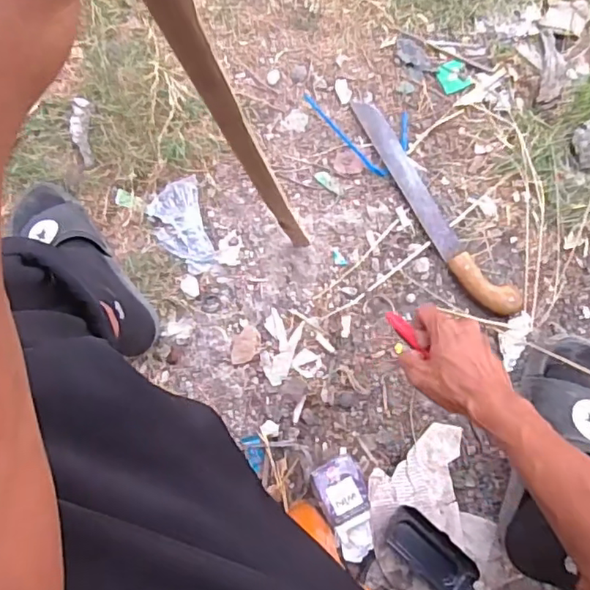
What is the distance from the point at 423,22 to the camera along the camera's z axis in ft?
2.466

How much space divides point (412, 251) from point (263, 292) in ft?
0.630

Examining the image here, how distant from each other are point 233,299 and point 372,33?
39.5 centimetres

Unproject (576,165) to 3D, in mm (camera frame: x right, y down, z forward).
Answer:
(351, -162, 710)

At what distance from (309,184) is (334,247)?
87 millimetres

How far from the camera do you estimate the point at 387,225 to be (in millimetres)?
708

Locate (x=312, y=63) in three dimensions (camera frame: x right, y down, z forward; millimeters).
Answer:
(23, -303, 745)

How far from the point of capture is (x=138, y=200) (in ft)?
2.377

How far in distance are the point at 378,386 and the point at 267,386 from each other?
135 millimetres

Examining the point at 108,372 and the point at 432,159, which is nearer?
the point at 108,372

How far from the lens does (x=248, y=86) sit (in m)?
0.738

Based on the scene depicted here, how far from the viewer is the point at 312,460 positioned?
0.671 meters

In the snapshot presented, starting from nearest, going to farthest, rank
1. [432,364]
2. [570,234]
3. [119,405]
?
[119,405] → [432,364] → [570,234]

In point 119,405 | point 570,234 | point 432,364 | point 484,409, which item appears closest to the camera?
point 119,405

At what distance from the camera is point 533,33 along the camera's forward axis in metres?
0.749

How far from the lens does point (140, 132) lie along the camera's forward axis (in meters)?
0.717

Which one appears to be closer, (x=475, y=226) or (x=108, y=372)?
(x=108, y=372)

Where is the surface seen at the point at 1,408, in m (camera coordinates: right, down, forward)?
(-0.095, 0.036, 0.184)

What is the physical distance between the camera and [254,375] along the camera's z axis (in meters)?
0.699

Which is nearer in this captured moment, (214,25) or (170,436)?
(170,436)

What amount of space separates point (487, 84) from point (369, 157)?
18.3cm

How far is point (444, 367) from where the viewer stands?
20.10 inches

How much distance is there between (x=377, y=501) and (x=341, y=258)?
290 mm
